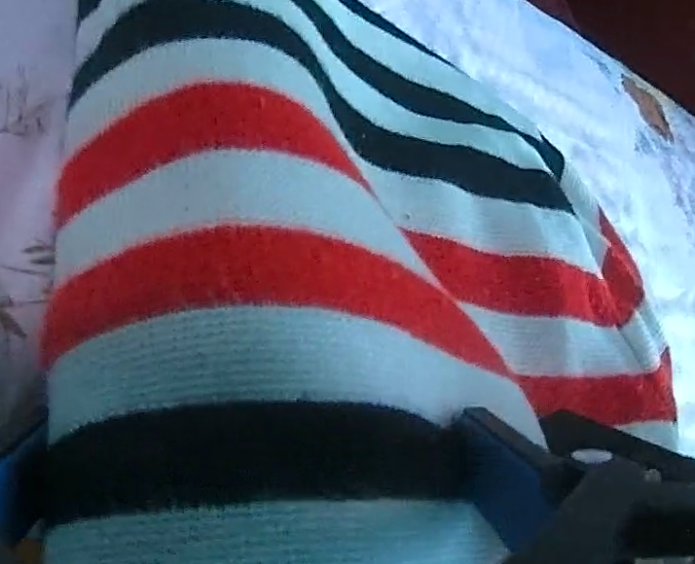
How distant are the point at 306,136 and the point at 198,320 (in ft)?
0.173

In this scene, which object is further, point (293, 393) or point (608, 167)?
point (608, 167)

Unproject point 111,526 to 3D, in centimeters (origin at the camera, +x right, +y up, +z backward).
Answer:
(-3.6, -3.8, -10.3)

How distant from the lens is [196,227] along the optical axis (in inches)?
5.02

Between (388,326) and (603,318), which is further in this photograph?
(603,318)

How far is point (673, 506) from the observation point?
90mm

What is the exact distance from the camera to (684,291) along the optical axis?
410mm

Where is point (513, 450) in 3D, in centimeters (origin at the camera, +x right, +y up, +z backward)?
(2.8, -2.8, -11.7)

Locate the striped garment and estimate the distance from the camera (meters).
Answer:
[245,211], 0.131 meters

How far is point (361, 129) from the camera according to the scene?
20.9 centimetres

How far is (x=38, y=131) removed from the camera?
17.1 cm

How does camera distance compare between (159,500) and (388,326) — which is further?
(388,326)

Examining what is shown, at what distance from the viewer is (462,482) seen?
12.7 centimetres

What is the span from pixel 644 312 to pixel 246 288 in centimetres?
17.6

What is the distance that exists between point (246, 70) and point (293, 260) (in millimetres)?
50

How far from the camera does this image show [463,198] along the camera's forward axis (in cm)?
21.9

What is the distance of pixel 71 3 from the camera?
198mm

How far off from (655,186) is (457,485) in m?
0.397
